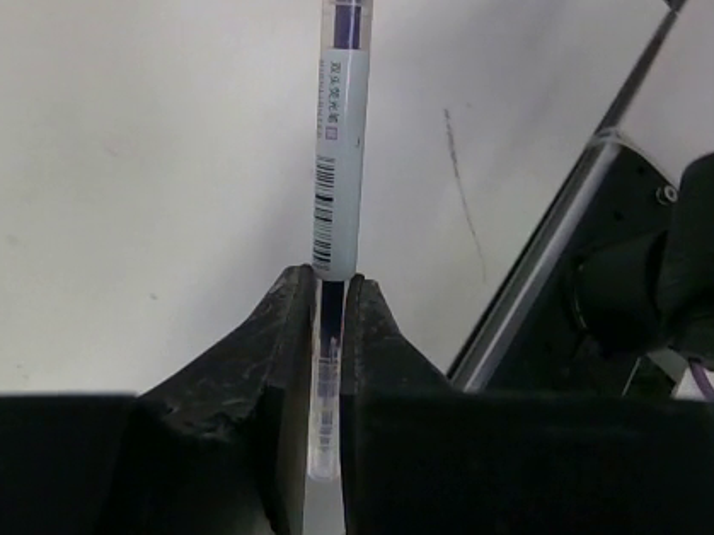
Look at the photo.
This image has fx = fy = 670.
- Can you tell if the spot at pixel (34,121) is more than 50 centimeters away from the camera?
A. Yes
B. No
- B
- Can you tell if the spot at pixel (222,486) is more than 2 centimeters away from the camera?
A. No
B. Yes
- B
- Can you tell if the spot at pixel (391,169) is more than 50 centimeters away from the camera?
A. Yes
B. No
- B
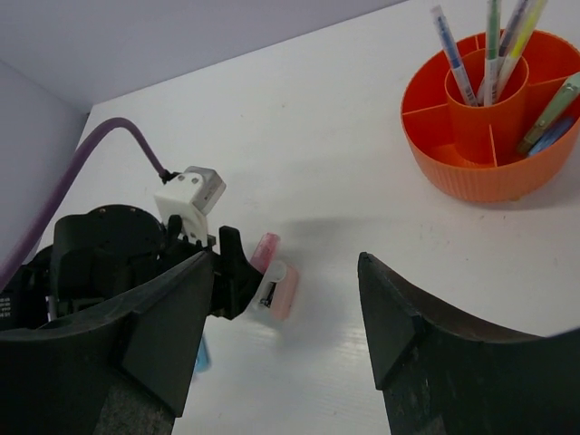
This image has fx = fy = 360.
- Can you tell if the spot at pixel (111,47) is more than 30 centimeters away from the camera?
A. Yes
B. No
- A
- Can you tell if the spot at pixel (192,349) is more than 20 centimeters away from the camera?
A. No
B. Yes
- A
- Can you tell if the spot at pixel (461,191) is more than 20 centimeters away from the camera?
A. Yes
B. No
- A
